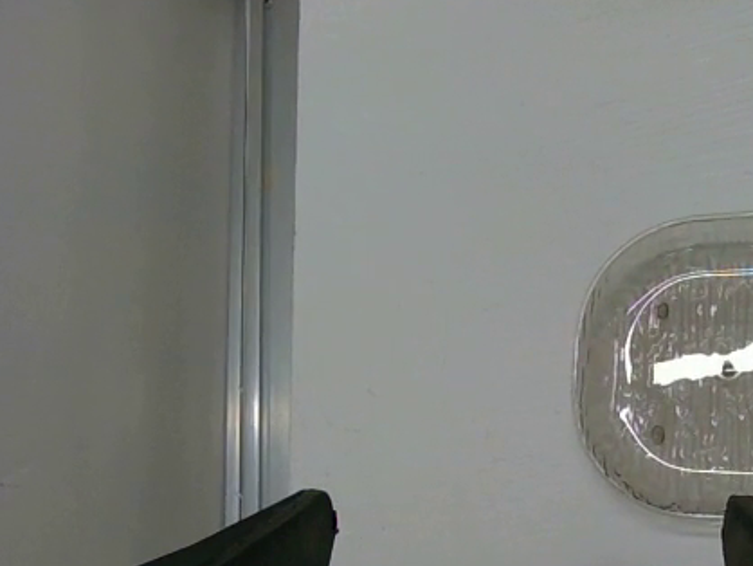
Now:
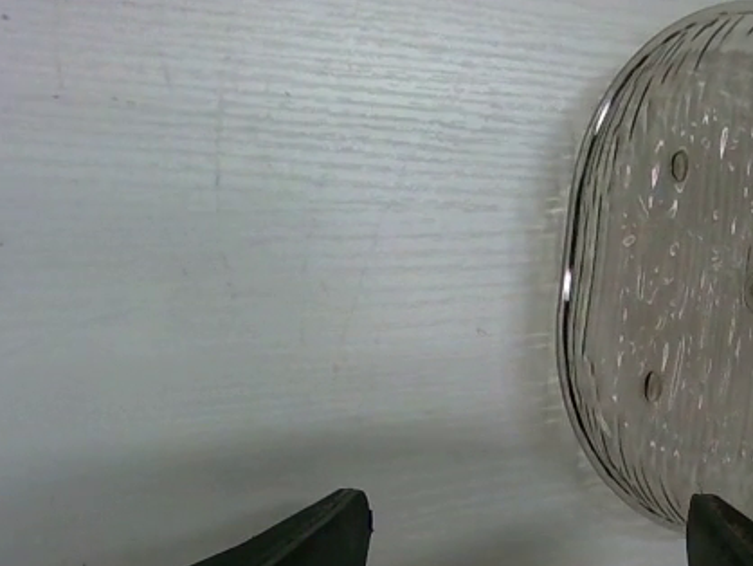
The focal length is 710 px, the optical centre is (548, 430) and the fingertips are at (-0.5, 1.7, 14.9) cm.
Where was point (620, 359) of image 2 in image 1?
[635, 420]
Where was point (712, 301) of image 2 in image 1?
[696, 380]
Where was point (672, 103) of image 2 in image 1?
[655, 280]
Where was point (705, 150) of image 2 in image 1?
[680, 299]
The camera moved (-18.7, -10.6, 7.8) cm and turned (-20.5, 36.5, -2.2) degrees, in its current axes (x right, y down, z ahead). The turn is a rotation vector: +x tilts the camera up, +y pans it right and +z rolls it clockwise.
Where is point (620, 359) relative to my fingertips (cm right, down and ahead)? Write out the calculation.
Match in image 1: (635, 420)
Lens distortion: small
With the camera's turn undone = (635, 420) rotated by (20.5, -36.5, 2.2) degrees = (133, 115)
Disparity in x = 133 - 620 = -487 px
Pixels from centre = 133 - 548 = -415 px
Depth = (focal length * move right - pixels from centre * move ahead) / disparity = (710 * (-18.7) - (-415) * 7.8) / (-487) = (-13277 - (-3237)) / (-487) = -10040 / (-487) = 20.6 cm
Right of the camera = (x - centre x) * depth / focal length = (620 - 548) * 20.6 / 710 = 2.1 cm
Down from the camera = (y - centre y) * depth / focal length = (359 - 430) * 20.6 / 710 = -2.1 cm
From the fingertips = (right, down, depth) - fingertips = (2.1, -2.1, 20.6) - (-0.5, 1.7, 14.9) = (2.6, -3.8, 5.7) cm
Between the fingers? no
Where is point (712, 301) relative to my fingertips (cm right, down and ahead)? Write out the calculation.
Match in image 1: (696, 380)
Lens distortion: small
With the camera's turn undone = (696, 380) rotated by (20.5, -36.5, 2.2) degrees = (214, 77)
Disparity in x = 214 - 712 = -498 px
Pixels from centre = 214 - 548 = -334 px
Depth = (focal length * move right - pixels from centre * move ahead) / disparity = (710 * (-18.7) - (-334) * 7.8) / (-498) = (-13277 - (-2605.2)) / (-498) = -10671.8 / (-498) = 21.4 cm
Right of the camera = (x - centre x) * depth / focal length = (712 - 548) * 21.4 / 710 = 4.9 cm
Down from the camera = (y - centre y) * depth / focal length = (301 - 430) * 21.4 / 710 = -3.9 cm
From the fingertips = (right, down, depth) - fingertips = (4.9, -3.9, 21.4) - (-0.5, 1.7, 14.9) = (5.4, -5.6, 6.5) cm
Between the fingers? no
